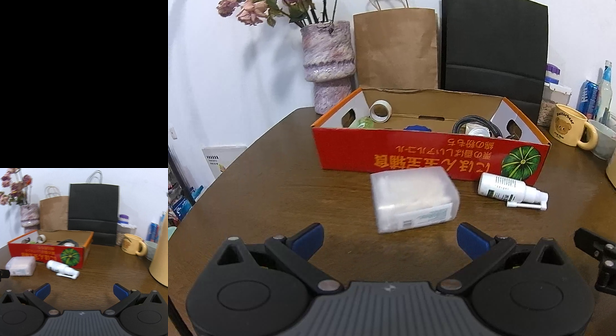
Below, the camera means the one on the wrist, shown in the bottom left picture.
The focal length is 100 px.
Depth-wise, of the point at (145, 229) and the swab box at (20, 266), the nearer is the swab box at (20, 266).
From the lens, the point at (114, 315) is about 5 cm away.
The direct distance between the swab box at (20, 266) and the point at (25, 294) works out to 19 cm.
